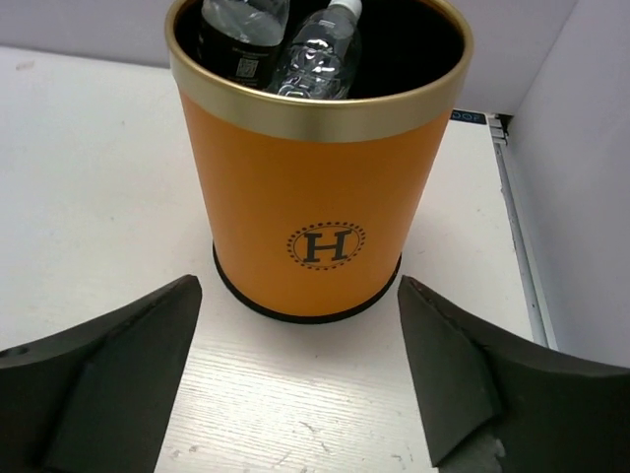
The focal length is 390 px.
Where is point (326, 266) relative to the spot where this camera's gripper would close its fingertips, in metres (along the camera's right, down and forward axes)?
(0.016, 0.004, 0.189)

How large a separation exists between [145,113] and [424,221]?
470 millimetres

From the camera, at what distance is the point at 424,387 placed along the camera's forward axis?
0.12m

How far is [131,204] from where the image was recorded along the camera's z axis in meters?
0.50

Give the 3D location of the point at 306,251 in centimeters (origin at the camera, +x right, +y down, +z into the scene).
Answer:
(-0.7, 0.8, 32.0)

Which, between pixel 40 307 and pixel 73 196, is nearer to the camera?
pixel 40 307

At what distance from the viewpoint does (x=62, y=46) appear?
0.71 metres

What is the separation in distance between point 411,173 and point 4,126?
63.2cm

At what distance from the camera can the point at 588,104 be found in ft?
1.58

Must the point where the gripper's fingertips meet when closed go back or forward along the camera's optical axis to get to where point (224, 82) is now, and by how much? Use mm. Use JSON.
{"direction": "forward", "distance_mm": 71}

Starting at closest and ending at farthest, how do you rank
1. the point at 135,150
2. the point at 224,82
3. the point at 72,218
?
the point at 224,82, the point at 72,218, the point at 135,150

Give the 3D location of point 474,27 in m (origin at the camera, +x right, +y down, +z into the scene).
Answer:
(0.247, -0.333, 0.590)

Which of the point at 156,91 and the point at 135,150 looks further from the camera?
the point at 156,91

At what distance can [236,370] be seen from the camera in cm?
38.1

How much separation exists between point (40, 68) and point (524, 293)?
860 millimetres

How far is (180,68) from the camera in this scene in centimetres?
24.1

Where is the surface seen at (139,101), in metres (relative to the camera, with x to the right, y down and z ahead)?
(-0.295, -0.237, 0.641)

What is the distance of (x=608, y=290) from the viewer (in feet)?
1.30

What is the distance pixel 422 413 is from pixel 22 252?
1.647 ft

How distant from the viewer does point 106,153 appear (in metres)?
0.56

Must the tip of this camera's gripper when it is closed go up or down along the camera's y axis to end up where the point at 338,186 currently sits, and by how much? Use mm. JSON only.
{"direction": "up", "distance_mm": 54}

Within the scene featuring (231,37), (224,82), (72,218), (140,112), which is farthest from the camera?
(140,112)

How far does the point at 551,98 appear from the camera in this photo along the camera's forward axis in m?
0.57

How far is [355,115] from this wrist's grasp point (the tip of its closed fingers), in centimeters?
11.6

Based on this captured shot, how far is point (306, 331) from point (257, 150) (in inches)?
8.91

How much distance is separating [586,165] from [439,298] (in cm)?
46.5
